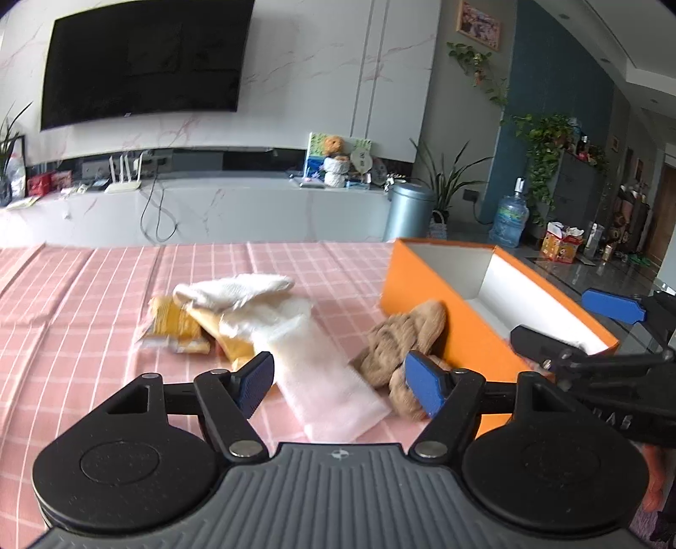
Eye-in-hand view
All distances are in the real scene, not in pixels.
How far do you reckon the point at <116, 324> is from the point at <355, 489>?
397 millimetres
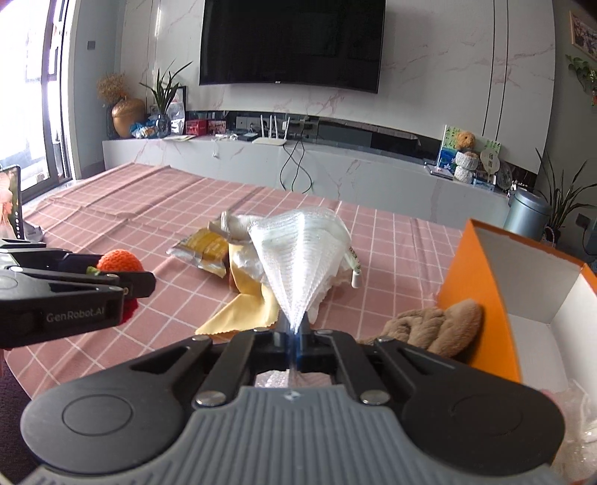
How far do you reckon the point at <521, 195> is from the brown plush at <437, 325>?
1447 millimetres
